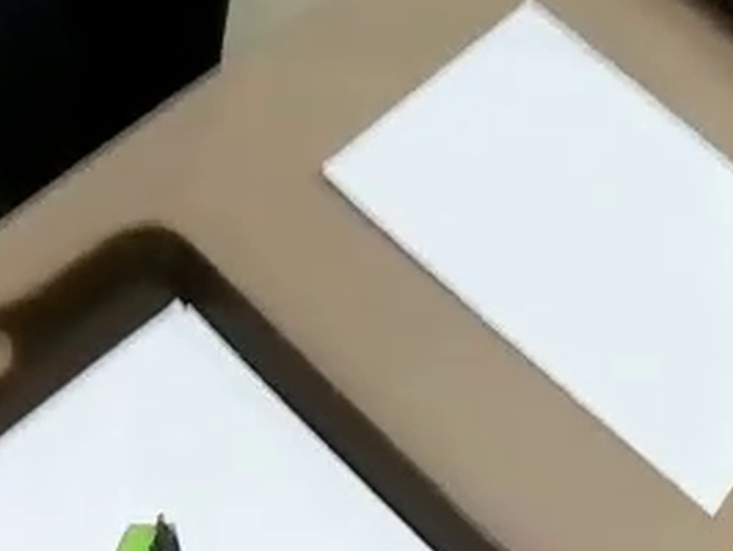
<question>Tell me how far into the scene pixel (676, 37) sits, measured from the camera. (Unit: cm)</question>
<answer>67.2 centimetres.</answer>
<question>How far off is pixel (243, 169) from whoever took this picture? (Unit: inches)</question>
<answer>22.1 inches.</answer>
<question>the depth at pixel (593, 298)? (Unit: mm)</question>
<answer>564 millimetres.</answer>
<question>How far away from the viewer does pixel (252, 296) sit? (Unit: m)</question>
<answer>0.529 metres.</answer>
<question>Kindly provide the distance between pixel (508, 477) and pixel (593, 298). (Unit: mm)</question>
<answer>122 millimetres.</answer>
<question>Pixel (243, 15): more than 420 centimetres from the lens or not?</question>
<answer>No.</answer>
